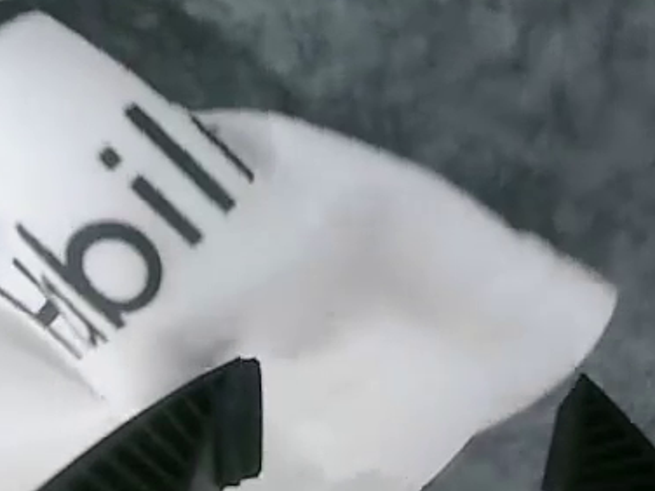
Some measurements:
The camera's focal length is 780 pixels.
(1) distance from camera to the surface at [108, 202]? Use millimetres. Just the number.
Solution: 121
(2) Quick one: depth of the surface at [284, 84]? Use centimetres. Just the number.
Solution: 11.2
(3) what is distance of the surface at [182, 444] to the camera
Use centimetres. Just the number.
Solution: 10.8
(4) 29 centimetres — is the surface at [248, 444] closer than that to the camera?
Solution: yep
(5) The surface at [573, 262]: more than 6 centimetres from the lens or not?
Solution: yep
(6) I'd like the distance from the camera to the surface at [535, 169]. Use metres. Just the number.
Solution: 0.116
